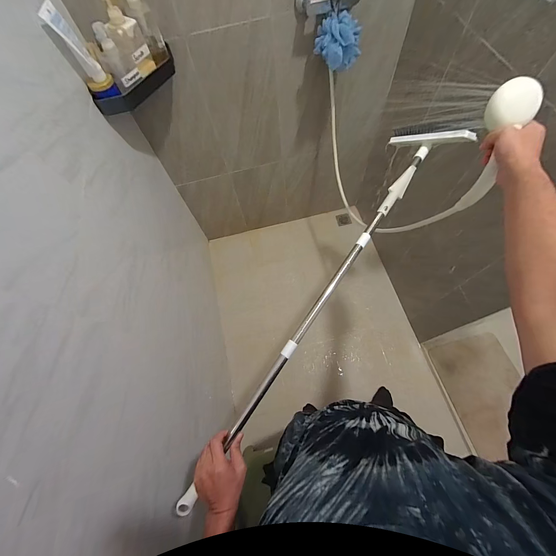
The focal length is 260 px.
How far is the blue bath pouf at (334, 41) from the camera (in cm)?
86.2
